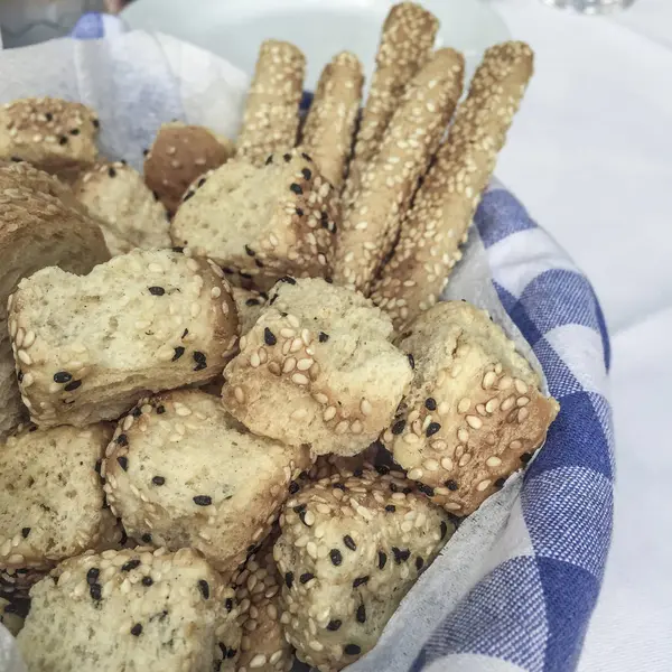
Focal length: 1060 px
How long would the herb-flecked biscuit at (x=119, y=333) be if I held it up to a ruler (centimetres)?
Roughly 4.8 cm
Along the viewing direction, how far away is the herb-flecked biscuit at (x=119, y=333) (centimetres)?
Roughly 22.7 cm
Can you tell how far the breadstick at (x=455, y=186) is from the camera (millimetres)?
Roughly 280 mm
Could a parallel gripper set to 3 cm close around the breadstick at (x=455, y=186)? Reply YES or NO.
YES
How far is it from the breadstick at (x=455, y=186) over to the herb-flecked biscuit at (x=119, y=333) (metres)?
Roughly 0.101 m
